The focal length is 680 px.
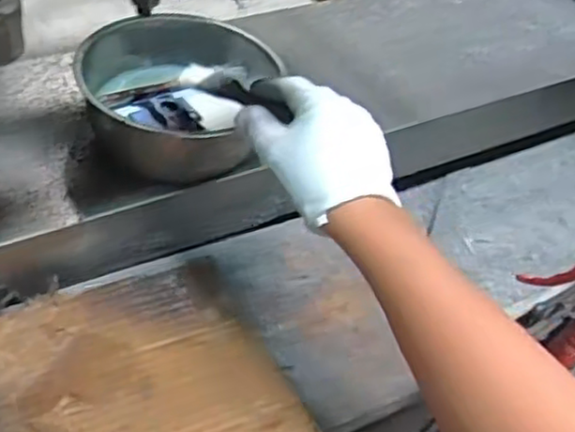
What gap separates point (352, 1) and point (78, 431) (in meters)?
0.658

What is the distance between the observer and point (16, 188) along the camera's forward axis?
56.2cm

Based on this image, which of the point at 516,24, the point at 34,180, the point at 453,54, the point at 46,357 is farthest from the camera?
the point at 516,24

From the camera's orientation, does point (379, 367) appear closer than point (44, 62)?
Yes

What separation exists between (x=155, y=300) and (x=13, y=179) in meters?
0.166

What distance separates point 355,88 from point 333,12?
178 mm

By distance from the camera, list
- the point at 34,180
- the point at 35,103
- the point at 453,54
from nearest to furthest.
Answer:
the point at 34,180 → the point at 35,103 → the point at 453,54

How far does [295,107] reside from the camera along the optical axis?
0.484m

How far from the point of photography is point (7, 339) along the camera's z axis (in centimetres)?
51.0

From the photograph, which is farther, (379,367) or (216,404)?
(379,367)

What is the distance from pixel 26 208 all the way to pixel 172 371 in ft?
0.608

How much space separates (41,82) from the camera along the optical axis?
660 mm

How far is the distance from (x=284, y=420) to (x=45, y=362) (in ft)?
0.609

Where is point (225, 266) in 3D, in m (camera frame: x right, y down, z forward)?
(-0.059, 0.045, 0.617)

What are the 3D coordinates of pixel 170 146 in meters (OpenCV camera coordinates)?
(-0.100, -0.059, 0.564)

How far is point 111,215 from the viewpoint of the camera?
1.893ft

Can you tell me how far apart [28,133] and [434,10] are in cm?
54.4

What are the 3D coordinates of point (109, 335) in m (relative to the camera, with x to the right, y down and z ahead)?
(-0.145, 0.097, 0.534)

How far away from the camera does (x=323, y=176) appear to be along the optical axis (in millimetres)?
456

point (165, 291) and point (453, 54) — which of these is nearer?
point (165, 291)

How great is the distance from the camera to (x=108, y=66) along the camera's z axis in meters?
0.604

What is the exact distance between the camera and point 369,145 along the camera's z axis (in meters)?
0.498

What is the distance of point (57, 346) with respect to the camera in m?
0.519
